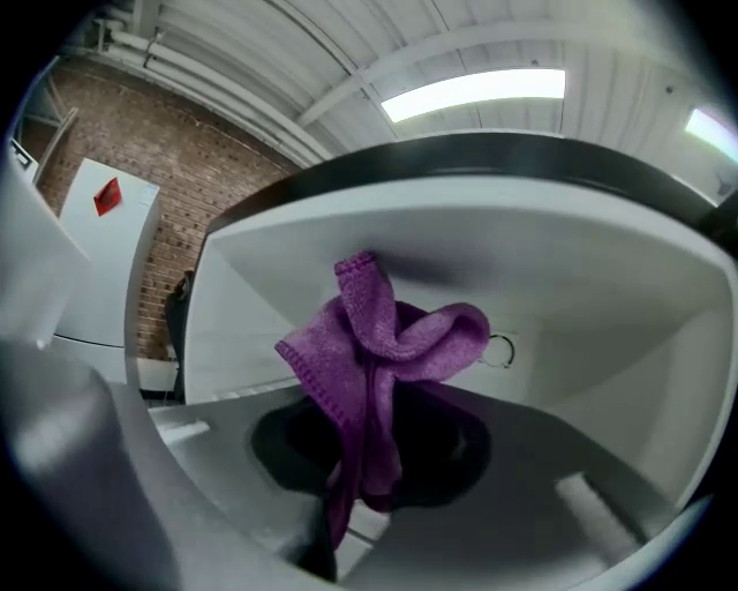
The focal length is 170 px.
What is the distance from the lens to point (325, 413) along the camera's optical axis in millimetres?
64

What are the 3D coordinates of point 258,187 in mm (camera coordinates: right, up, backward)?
(-989, 888, -1193)

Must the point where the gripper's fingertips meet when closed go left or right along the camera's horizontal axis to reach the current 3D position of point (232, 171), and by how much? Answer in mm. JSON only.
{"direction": "left", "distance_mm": 1123}

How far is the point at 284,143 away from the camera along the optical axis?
110.5cm

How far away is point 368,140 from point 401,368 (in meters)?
1.904

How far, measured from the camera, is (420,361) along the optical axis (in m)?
0.085

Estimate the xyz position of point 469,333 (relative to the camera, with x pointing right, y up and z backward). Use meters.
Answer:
(0.054, -0.024, -0.089)

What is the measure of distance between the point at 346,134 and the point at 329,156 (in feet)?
0.972

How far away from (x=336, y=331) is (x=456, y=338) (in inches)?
2.60

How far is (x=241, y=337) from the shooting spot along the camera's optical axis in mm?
198

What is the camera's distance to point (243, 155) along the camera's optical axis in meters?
1.009

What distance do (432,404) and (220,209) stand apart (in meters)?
1.667

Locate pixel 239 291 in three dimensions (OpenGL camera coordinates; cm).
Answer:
(-17.6, 0.0, -19.3)

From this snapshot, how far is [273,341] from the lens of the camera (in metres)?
0.245

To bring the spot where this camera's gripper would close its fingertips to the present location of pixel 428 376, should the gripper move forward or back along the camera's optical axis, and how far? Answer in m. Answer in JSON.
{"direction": "back", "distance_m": 0.023}

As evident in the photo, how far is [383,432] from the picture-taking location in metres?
0.081

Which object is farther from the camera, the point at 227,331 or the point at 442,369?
the point at 227,331

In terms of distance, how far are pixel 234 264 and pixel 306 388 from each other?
18.7 centimetres

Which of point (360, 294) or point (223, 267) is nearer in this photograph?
point (360, 294)

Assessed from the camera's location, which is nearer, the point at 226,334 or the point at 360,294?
the point at 360,294

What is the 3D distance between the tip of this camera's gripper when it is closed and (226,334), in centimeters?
19.6

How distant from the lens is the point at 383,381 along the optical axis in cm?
8.3

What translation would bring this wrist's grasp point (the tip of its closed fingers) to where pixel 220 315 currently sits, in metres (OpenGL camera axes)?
(-0.182, 0.023, -0.065)

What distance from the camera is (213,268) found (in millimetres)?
158

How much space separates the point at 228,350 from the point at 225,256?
0.120 m
